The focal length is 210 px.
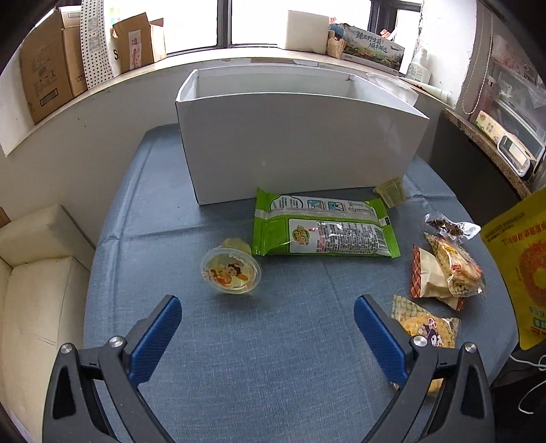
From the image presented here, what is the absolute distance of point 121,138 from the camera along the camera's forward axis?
34.8 centimetres

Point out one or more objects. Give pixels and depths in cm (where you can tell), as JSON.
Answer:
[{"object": "green snack pack", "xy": [324, 228], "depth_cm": 19.3}, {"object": "cream sofa", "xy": [38, 273]}, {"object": "jelly cup", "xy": [232, 269], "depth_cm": 15.4}, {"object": "white open box", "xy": [300, 150], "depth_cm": 19.2}, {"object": "blue-clothed table", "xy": [273, 358], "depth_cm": 13.9}]

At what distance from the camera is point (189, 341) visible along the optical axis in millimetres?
142

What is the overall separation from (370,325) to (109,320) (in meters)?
0.207

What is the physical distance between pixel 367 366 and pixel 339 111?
0.734ft

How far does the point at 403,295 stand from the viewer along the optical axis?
171 millimetres

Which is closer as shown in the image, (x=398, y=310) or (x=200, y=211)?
(x=398, y=310)

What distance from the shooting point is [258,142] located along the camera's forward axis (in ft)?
0.577

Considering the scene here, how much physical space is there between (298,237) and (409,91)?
0.414 m

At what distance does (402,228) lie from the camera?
0.724ft

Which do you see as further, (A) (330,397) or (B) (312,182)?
(B) (312,182)

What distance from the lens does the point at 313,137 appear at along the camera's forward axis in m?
0.181

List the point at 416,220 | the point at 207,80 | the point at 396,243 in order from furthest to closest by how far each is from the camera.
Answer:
the point at 207,80, the point at 416,220, the point at 396,243

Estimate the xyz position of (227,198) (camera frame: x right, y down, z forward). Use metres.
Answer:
(-0.046, -0.042, 0.225)

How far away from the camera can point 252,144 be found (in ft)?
0.582

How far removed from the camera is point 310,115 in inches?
6.35

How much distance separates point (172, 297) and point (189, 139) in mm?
130

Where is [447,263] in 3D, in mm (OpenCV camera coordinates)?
(187, 29, 160)
